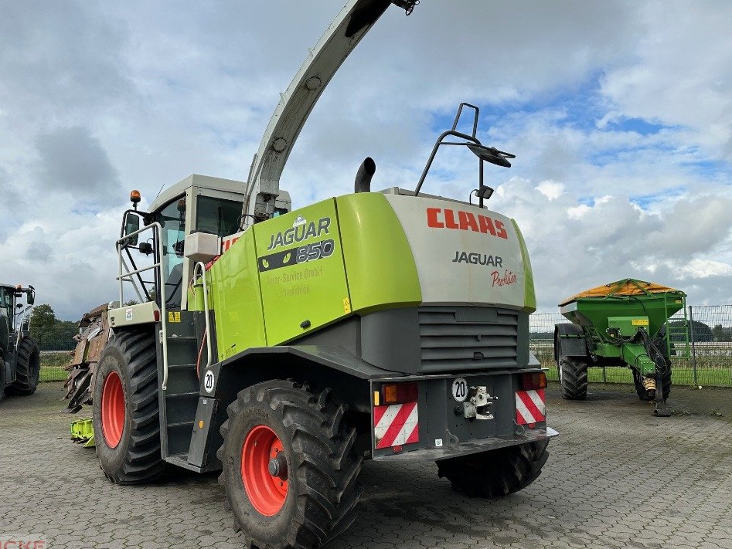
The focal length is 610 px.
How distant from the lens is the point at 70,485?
5613mm

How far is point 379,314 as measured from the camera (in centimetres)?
381

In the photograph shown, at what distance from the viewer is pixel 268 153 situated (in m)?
5.67

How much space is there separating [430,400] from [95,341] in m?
6.39

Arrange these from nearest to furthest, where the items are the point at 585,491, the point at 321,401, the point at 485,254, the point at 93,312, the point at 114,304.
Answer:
the point at 321,401
the point at 485,254
the point at 585,491
the point at 114,304
the point at 93,312

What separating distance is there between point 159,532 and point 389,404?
78.9 inches

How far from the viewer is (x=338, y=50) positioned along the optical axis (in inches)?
210

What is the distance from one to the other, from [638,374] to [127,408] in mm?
9376

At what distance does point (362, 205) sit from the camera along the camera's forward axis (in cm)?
394

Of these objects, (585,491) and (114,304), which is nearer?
(585,491)

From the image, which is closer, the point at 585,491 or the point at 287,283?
the point at 287,283

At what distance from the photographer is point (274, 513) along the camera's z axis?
3.87 m

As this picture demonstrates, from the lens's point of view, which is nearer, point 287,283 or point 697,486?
point 287,283

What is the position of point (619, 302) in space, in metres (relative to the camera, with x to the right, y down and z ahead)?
(4.70, 0.52, 11.42)

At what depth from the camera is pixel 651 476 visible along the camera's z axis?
234 inches

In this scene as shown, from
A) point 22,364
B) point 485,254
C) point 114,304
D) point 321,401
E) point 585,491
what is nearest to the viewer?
point 321,401

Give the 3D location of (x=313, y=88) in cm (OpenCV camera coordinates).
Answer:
(-47, -167, 553)

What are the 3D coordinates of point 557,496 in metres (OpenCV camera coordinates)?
(1.62, 1.88, 5.16)

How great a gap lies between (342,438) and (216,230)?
305cm

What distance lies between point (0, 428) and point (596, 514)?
8990 millimetres

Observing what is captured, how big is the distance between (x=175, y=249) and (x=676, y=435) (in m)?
6.90

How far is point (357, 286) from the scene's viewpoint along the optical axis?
3.82m

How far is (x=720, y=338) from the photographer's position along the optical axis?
48.4 feet
